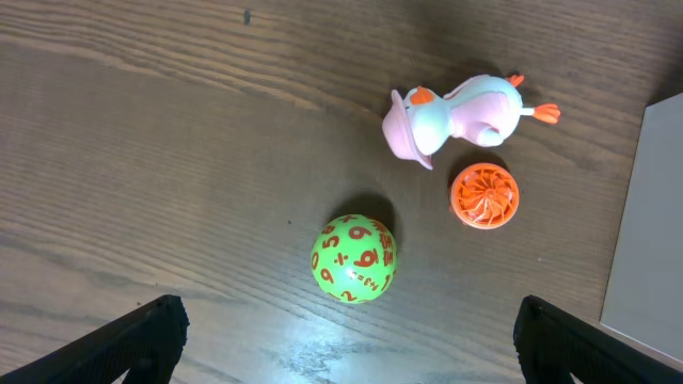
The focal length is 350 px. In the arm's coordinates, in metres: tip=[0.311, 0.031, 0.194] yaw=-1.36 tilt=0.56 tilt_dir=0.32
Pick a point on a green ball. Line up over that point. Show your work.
Green ball: at (354, 260)
Spot straight below the gripper: (355, 262)
Gap right in the picture: about -0.001 m
Gap up in the picture: about 0.001 m
Picture right, in the arm's axes = (cos(yaw), sin(yaw)) = (cos(-1.36), sin(-1.36)) = (0.209, -0.978)
Picture up, in the arm's axes = (-sin(yaw), cos(yaw)) = (0.978, 0.209)
Move = gap right * picture right + gap up * picture up = -0.001 * (0.209, -0.978) + 0.001 * (0.978, 0.209) = (0.001, 0.001) m
Target = tip + move = (0.311, 0.031) + (0.001, 0.001) = (0.312, 0.032) m
Distance to move = sqrt(0.001^2 + 0.001^2) = 0.001 m
Lined up already (within 0.02 m)? 0.001 < 0.02, so yes
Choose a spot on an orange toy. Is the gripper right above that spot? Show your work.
Orange toy: at (485, 190)
Spot straight below the gripper: (355, 262)
Gap right in the picture: about 0.099 m
Gap up in the picture: about 0.053 m
Picture right, in the arm's axes = (cos(yaw), sin(yaw)) = (cos(-1.36), sin(-1.36)) = (0.209, -0.978)
Picture up, in the arm's axes = (-sin(yaw), cos(yaw)) = (0.978, 0.209)
Move = gap right * picture right + gap up * picture up = 0.099 * (0.209, -0.978) + 0.053 * (0.978, 0.209) = (0.073, -0.086) m
Target = tip + move = (0.311, 0.031) + (0.073, -0.086) = (0.384, -0.055) m
Distance to move = sqrt(0.073^2 + (-0.086)^2) = 0.113 m
Lined up (within 0.02 m)? 0.113 >= 0.02, so no
